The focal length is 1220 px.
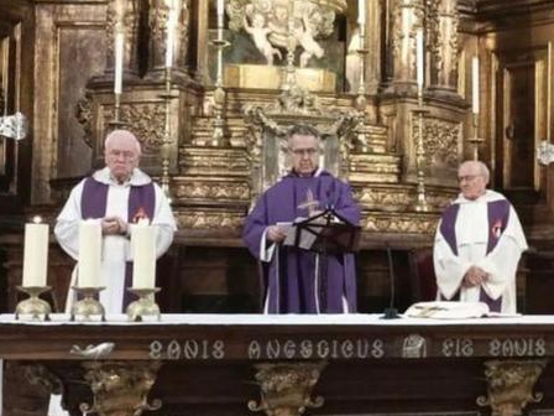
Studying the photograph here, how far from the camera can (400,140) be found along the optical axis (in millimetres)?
9195

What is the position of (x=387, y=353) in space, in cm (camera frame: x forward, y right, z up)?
(471, 43, -56)

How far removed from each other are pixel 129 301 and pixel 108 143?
3.04ft

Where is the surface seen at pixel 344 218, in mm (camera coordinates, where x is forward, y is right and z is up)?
(6280, 347, -54)

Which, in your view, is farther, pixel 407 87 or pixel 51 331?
pixel 407 87

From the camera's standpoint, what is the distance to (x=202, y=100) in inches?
357

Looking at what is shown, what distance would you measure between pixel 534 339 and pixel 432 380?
0.46m

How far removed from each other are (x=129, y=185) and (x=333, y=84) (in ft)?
9.98

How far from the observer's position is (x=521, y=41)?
1050 centimetres

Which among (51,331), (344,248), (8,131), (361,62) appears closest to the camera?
(51,331)

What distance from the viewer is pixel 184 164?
8710mm

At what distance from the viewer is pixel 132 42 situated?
8.94 m

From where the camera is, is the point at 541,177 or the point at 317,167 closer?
the point at 317,167

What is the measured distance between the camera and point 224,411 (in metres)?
4.80

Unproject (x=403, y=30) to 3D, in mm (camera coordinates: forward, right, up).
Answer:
(9385, 974, 1362)

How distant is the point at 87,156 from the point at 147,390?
216 inches

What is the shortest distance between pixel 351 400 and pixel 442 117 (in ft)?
15.6

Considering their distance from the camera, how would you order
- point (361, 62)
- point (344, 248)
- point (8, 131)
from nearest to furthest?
point (344, 248)
point (8, 131)
point (361, 62)

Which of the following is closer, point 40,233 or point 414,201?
point 40,233

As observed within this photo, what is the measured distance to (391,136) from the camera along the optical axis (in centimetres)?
927

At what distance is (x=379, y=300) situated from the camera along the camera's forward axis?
8796 millimetres

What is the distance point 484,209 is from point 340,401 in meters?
2.46

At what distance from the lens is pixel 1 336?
428cm
